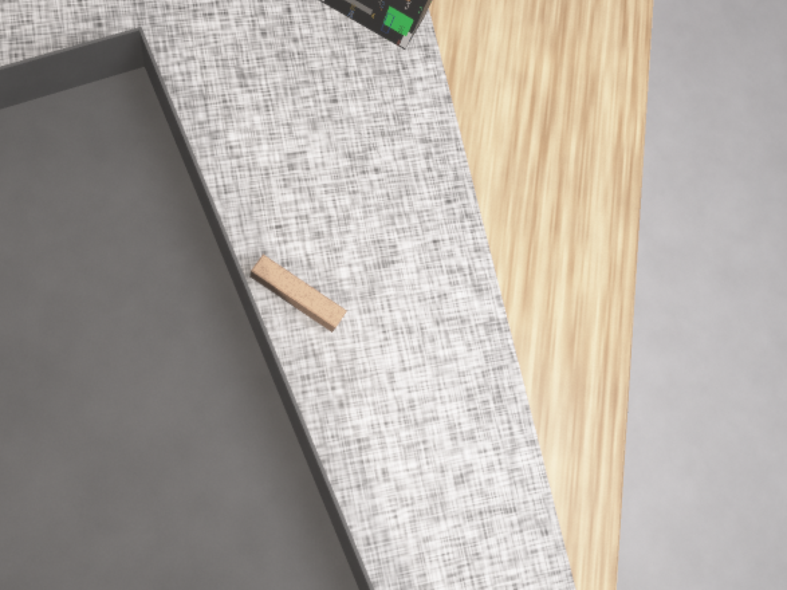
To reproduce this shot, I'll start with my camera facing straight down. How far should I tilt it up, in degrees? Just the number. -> 19
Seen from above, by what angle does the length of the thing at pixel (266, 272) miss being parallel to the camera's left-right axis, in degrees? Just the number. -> 32
